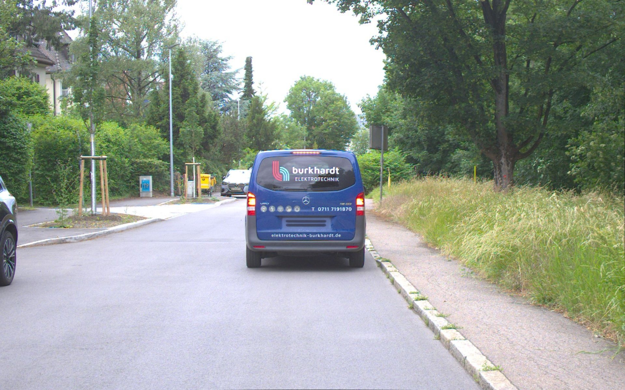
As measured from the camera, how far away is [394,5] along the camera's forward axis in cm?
4253

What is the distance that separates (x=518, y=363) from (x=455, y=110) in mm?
30430

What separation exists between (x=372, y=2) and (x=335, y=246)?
96.5 ft

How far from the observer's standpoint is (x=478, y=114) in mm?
37421

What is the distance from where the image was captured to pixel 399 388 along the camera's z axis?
786 cm

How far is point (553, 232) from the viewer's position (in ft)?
41.5

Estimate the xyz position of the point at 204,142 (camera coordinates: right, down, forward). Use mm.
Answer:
(-5112, -2309, 53708)

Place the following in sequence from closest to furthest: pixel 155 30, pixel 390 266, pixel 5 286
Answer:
pixel 5 286 → pixel 390 266 → pixel 155 30

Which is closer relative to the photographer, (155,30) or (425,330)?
(425,330)

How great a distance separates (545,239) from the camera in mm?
12184

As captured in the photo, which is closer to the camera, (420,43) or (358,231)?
(358,231)

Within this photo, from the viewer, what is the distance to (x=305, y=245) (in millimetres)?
16314

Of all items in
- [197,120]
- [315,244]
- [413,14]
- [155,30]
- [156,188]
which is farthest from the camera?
[155,30]

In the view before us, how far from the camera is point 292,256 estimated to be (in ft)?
54.1

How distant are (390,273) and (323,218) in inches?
53.7

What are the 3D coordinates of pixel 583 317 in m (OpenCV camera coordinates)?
(2.65, 1.22, 10.83)

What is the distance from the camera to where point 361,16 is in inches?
1748

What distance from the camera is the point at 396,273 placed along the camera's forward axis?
52.7ft

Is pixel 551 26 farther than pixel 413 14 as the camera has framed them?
No

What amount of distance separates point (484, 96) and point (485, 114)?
81cm

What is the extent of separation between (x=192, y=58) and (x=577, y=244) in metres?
53.9

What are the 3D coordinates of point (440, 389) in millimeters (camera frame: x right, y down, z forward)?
(908, 1379, 7793)

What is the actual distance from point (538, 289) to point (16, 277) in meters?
6.91
